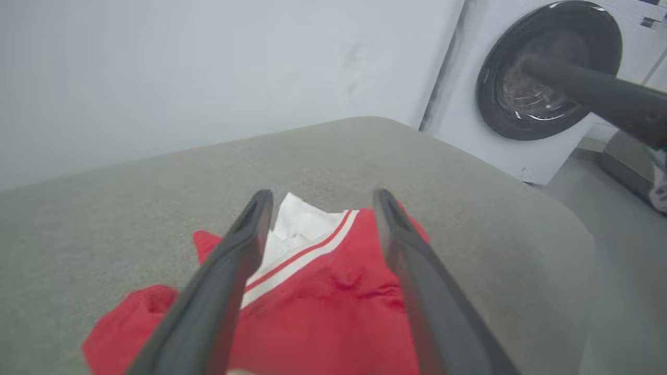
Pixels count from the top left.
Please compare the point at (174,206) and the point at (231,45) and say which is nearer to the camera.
The point at (174,206)
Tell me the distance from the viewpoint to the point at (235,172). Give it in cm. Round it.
Approximately 34 cm
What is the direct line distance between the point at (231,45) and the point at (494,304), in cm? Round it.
Approximately 59 cm
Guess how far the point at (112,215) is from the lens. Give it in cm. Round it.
Approximately 25 cm
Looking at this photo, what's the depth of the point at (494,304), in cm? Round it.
Approximately 24 cm
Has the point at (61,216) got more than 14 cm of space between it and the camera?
Yes
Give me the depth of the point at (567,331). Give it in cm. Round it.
Approximately 23 cm
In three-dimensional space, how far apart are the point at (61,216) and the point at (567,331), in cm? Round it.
Approximately 50 cm
